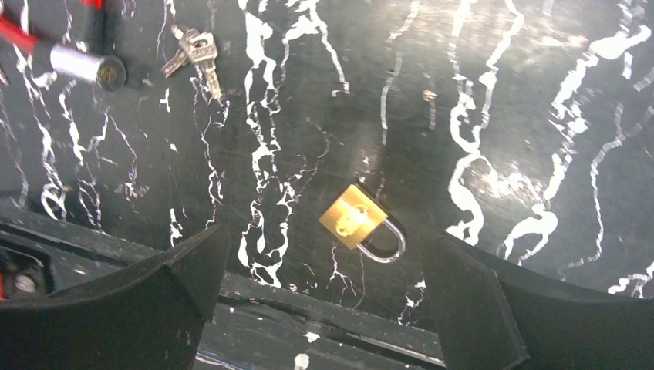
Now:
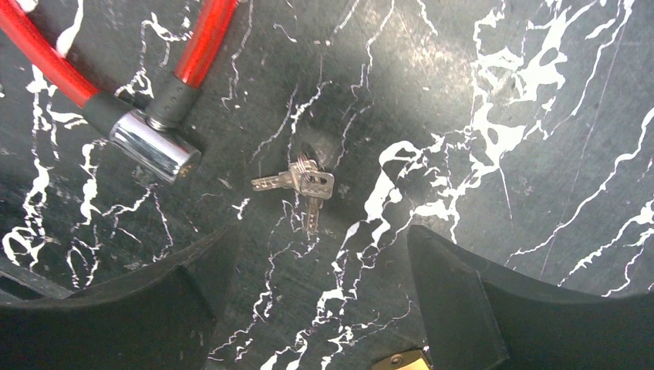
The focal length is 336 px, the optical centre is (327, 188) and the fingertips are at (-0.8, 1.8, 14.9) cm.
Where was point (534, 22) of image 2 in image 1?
out of view
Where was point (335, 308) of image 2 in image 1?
[268, 167]
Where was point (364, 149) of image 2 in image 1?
[225, 2]
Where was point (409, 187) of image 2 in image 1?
[272, 17]
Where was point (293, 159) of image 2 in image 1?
[180, 35]
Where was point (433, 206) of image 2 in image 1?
[298, 26]
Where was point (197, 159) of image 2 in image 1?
[121, 68]
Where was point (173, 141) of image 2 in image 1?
[95, 56]
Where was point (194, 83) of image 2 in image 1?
[94, 4]
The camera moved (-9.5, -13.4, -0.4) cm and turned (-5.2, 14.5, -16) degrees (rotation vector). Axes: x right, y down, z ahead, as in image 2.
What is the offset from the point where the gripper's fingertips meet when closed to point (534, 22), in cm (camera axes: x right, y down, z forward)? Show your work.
Match in image 1: out of view, so can't triangulate
Estimated depth ≈ 15.4 cm
Right of the camera = (x − centre x) × depth / focal length = (534 − 327) × 15.4 / 336 = 9.5 cm
Down from the camera = (y − centre y) × depth / focal length = (22 − 188) × 15.4 / 336 = -7.6 cm
Offset = (right, down, depth) − fingertips = (9.5, -7.6, 15.4) − (-0.8, 1.8, 14.9) = (10.3, -9.4, 0.5) cm
Between the fingers? no
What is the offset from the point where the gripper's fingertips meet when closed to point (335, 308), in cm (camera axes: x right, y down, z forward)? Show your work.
Match in image 1: (268, 167)
Lens distortion: small
Corrected for the turn = (268, 167) rotated by (5.2, -14.5, 16) degrees = (188, 104)
Shift in y = 104 − 308 = -204 px
Pixels from centre = 104 − 188 = -84 px
Depth = (focal length × move down − pixels from centre × move ahead) / shift = (336 × (-13.4) − (-84) × (-0.4)) / (-204) = (-4502.4 − 33.6) / (-204) = -4536 / (-204) = 22.2 cm
Right of the camera = (x − centre x) × depth / focal length = (335 − 327) × 22.2 / 336 = 0.5 cm
Down from the camera = (y − centre y) × depth / focal length = (308 − 188) × 22.2 / 336 = 7.9 cm
Offset = (right, down, depth) − fingertips = (0.5, 7.9, 22.2) − (-0.8, 1.8, 14.9) = (1.3, 6.1, 7.3) cm
Between the fingers? no
